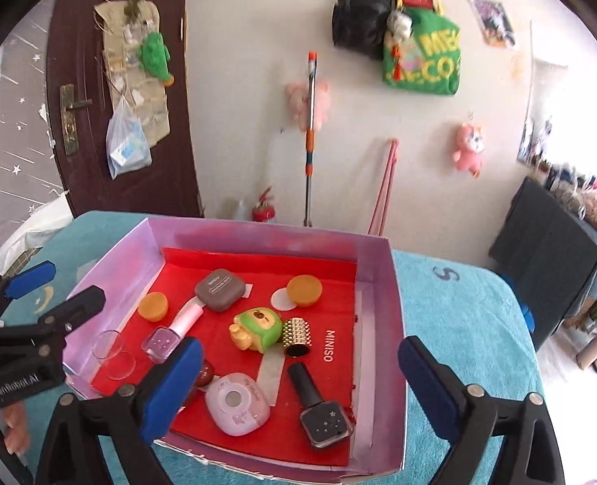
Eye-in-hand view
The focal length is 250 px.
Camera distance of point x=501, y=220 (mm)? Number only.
1045
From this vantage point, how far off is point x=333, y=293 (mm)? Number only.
268
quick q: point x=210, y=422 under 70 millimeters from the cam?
nope
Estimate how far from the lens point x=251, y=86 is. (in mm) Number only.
1006
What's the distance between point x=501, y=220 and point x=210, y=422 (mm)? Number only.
1528
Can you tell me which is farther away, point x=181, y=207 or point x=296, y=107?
point x=181, y=207
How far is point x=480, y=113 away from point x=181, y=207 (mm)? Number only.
1599
